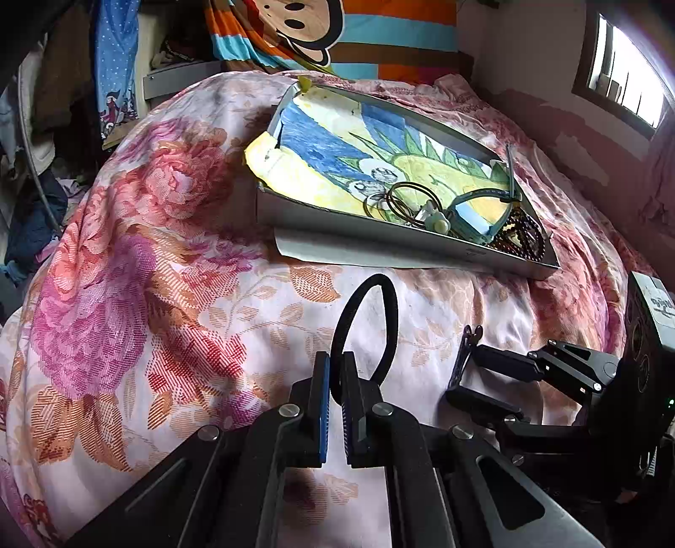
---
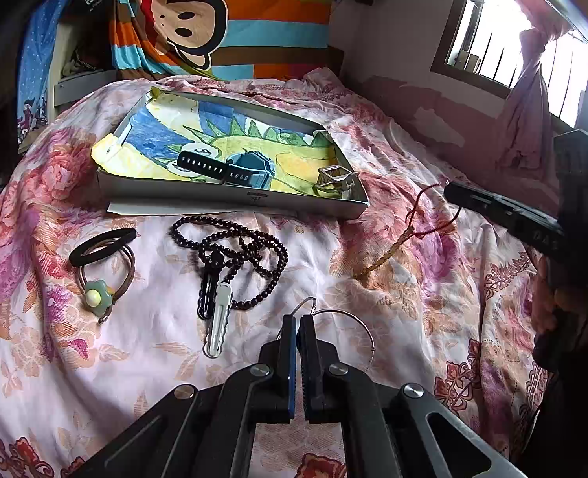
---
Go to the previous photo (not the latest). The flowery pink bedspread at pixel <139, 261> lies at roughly 5.1 inches from the camera.
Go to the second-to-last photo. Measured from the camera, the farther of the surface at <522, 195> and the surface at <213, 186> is the surface at <522, 195>.
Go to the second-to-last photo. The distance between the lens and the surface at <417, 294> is 7.3 inches.
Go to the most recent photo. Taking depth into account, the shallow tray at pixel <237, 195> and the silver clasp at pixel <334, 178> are 5.7 inches apart.
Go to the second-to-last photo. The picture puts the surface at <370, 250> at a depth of 7.5 inches.
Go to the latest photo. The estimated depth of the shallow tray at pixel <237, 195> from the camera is 10.0 inches.
